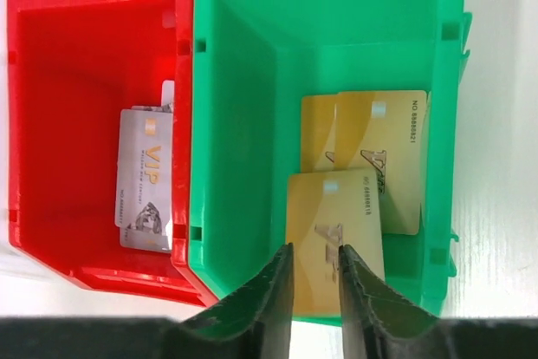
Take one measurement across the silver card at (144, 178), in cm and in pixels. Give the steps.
Real span ≈ 8.5 cm
Opposite edges: (142, 232), (147, 111)
Span in pixels = √((147 - 142)² + (232 - 111)²) = 121 px
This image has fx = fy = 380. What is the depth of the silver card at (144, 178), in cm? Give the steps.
Depth = focal length · real span / span in pixels = 380 · 8.5 / 121 = 26.7 cm
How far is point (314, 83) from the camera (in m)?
0.235
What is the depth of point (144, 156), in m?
0.263
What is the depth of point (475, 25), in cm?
21.2
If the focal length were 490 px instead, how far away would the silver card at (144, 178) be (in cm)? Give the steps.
Depth = focal length · real span / span in pixels = 490 · 8.5 / 121 = 34.4 cm
